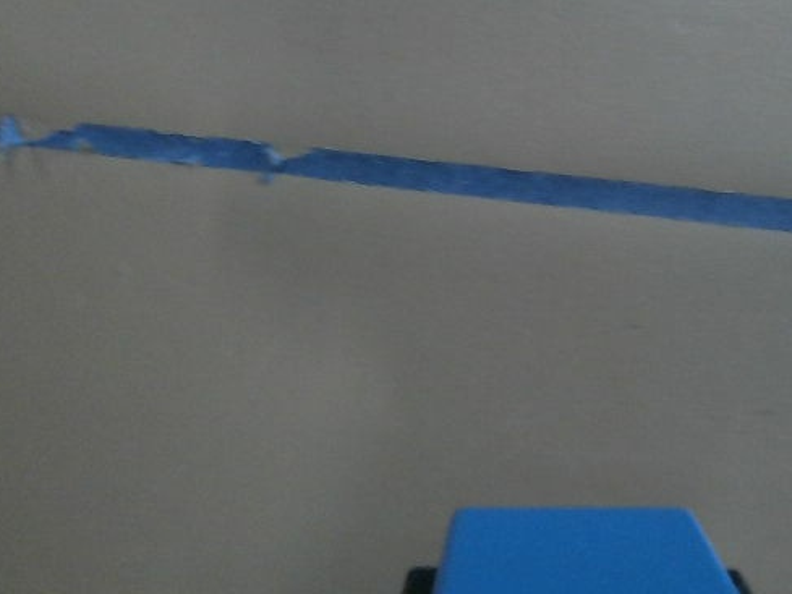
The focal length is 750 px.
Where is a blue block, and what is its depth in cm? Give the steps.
Position in the image: (501, 549)
Opposite edges: (446, 551), (713, 551)
Size in pixels = 713 - 446 = 267 px
Physical size ≈ 4.6 cm
Distance from the camera = focal length · physical size / size in pixels = 750 · 4.6 / 267 = 12.9 cm
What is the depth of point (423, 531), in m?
0.23
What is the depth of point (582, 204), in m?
0.23
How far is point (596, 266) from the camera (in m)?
0.23
